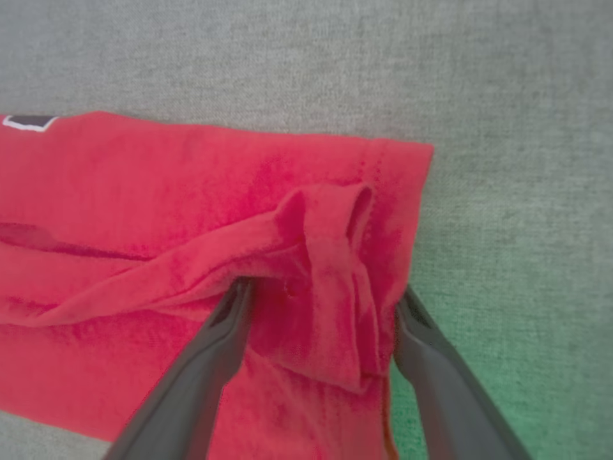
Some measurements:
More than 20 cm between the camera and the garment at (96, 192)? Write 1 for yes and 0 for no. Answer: 0
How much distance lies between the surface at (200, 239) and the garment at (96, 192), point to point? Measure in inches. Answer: I get 2.2 in.
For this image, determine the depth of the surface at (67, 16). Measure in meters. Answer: Approximately 0.157 m.
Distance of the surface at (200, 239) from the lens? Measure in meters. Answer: Around 0.104 m.
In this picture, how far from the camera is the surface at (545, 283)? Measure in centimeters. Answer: Close to 9.1 cm.
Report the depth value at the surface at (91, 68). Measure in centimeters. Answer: The depth is 14.6 cm.
